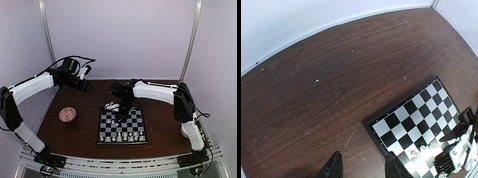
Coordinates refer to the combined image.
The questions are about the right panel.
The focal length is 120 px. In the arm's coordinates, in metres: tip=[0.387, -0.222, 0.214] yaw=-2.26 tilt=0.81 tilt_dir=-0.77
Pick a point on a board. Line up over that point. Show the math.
Board: pixel (408, 115)
Where the gripper would land: (356, 146)
Offset right in the image ~ 0.131 m
Offset up in the image ~ 0.073 m
Image right, in the arm's axes = (cos(yaw), sin(yaw)) = (cos(-2.26), sin(-2.26)) = (-0.636, -0.772)
Image up, in the arm's axes = (-sin(yaw), cos(yaw)) = (0.772, -0.636)
Move = offset right * image right + offset up * image up = 0.131 * (-0.636, -0.772) + 0.073 * (0.772, -0.636) = (-0.027, -0.148) m
New position = tip + move = (0.387, -0.222) + (-0.027, -0.148) = (0.360, -0.370) m
Length of the move = sqrt((-0.027)**2 + (-0.148)**2) = 0.150 m
Lined up to begin with (within 0.02 m)? 0.150 >= 0.02, so no
